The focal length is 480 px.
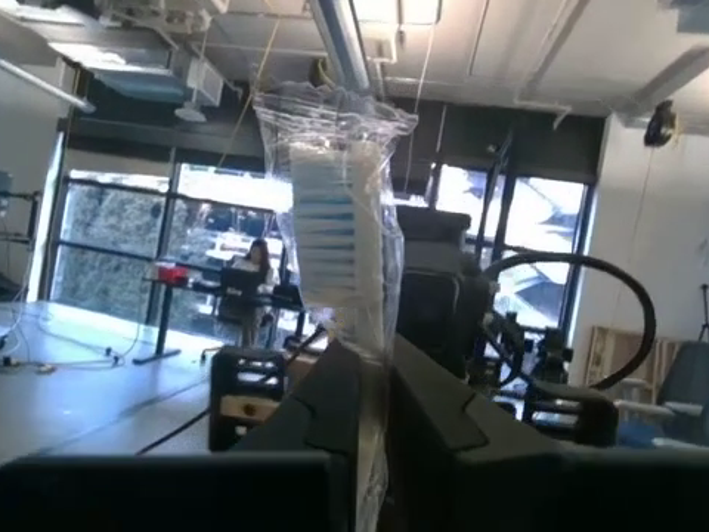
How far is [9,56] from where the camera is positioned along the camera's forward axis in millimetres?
4216

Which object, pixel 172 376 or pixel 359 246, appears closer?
pixel 359 246

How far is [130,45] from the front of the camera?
13.369 feet

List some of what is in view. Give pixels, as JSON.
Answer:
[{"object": "clear wrapper", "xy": [368, 387]}]

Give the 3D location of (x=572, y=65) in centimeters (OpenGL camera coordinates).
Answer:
(162.4, 149.9, -366.6)

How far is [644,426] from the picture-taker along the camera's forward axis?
249.0 centimetres

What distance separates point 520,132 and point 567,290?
145.1cm

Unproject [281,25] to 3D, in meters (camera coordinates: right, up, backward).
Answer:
(-0.587, 1.911, -3.776)

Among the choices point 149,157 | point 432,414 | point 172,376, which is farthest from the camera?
point 149,157

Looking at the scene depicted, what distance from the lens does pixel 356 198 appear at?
0.09 m

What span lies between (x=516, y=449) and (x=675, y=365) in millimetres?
3275

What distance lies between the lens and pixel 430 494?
67 millimetres

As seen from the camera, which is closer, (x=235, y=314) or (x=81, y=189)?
(x=235, y=314)

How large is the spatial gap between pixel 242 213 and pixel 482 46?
2.55 m

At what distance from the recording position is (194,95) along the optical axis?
4432 millimetres

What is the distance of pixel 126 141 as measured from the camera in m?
4.87

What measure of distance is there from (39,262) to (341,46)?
3912 mm

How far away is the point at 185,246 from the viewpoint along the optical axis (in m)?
4.72
